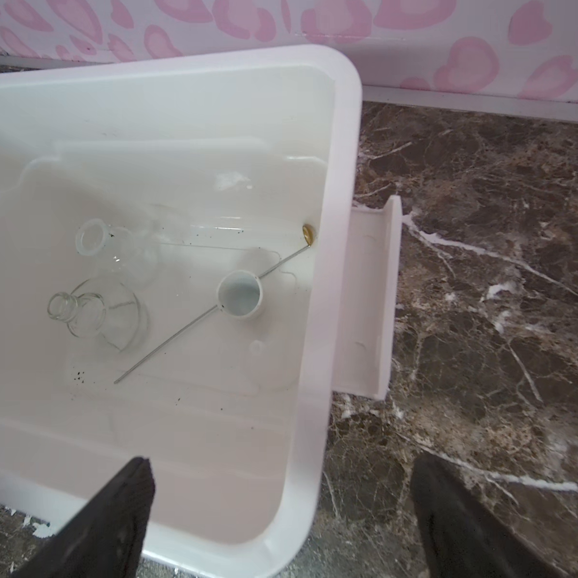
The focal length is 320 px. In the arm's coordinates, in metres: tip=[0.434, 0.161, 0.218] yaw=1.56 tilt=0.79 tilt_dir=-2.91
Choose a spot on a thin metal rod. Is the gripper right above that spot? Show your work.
Thin metal rod: at (180, 335)
Spot straight below the gripper: (295, 455)
Offset right in the image ≈ -0.150 m
Offset up in the image ≈ 0.077 m
Image right, in the arm's axes = (cos(yaw), sin(yaw)) = (cos(1.56), sin(1.56)) = (0.011, 1.000)
Image up, in the arm's axes = (-sin(yaw), cos(yaw)) = (-1.000, 0.011)
Move = offset right * image right + offset up * image up = -0.150 * (0.011, 1.000) + 0.077 * (-1.000, 0.011) = (-0.079, -0.149) m
Target = tip + move = (0.434, 0.161) + (-0.079, -0.149) = (0.355, 0.012) m
Length of the move = sqrt((-0.079)^2 + (-0.149)^2) = 0.169 m
Lined up (within 0.02 m)? 0.169 >= 0.02, so no
